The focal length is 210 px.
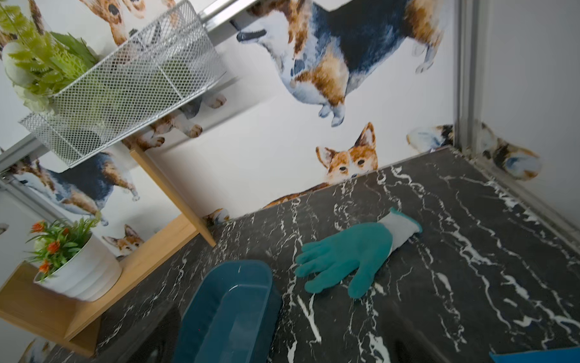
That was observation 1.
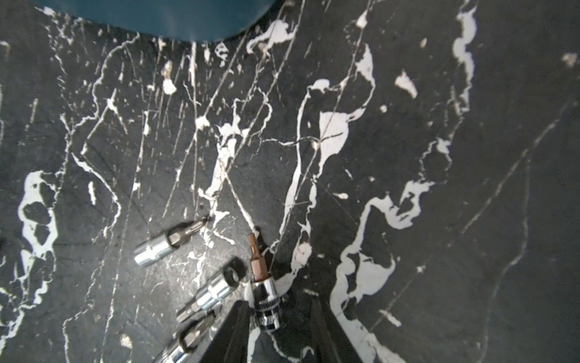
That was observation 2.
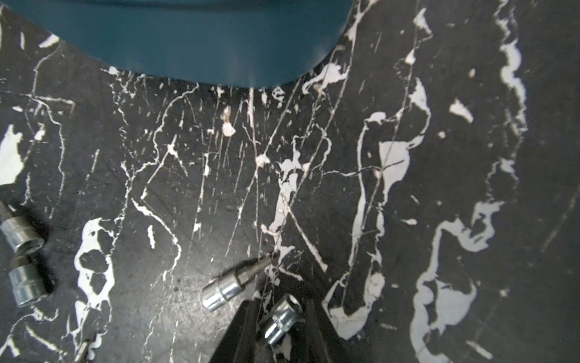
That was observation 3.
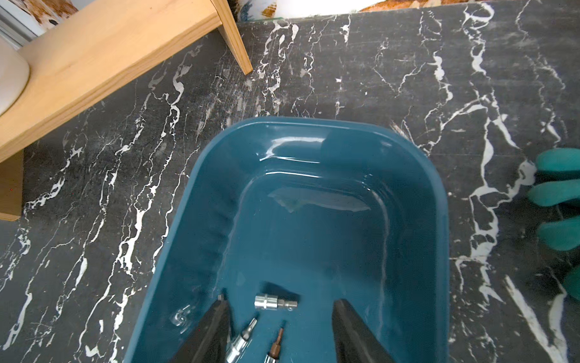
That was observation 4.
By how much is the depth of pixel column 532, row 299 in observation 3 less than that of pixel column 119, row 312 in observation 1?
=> 470 mm
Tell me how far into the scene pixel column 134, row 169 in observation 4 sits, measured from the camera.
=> approx. 261 mm
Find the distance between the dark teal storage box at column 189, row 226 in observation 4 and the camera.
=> approx. 158 mm
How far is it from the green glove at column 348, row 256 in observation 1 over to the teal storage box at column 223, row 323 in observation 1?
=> approx. 267 mm
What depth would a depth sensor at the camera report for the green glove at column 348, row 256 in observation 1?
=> approx. 381 mm
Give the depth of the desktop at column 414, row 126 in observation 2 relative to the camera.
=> approx. 95 mm
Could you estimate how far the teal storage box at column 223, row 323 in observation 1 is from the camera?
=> approx. 402 mm
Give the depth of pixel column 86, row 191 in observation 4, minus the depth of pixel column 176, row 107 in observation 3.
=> 151 mm
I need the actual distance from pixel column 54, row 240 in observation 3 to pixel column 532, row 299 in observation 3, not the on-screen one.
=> approx. 233 mm
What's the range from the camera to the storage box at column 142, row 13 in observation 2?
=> approx. 77 mm
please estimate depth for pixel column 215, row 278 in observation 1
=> approx. 448 mm
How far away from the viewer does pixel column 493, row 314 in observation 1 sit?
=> approx. 265 mm
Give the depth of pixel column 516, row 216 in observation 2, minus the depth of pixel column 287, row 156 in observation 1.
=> -488 mm
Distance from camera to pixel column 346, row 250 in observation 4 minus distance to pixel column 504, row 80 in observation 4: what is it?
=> approx. -34 mm
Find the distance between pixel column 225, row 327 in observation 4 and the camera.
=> approx. 74 mm
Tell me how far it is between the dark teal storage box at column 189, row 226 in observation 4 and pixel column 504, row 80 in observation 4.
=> approx. 309 mm
